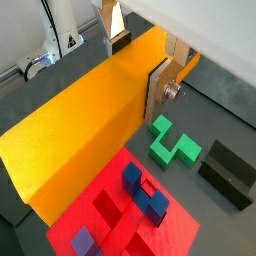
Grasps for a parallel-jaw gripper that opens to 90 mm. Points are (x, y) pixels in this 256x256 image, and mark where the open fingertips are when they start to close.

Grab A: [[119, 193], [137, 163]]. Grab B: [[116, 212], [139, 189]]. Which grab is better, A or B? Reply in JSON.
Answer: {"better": "A", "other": "finger_hits_object"}

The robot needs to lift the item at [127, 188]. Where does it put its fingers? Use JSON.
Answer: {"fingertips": [[124, 203], [138, 160]]}

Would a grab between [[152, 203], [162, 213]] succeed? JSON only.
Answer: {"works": false, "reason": "too_narrow"}

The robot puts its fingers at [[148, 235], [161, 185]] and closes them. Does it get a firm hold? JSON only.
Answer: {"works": true}

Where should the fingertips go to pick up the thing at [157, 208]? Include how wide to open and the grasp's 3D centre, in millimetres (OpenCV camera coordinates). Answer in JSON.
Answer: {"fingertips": [[146, 197], [167, 221]], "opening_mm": 53, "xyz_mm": [66, 124, 322]}

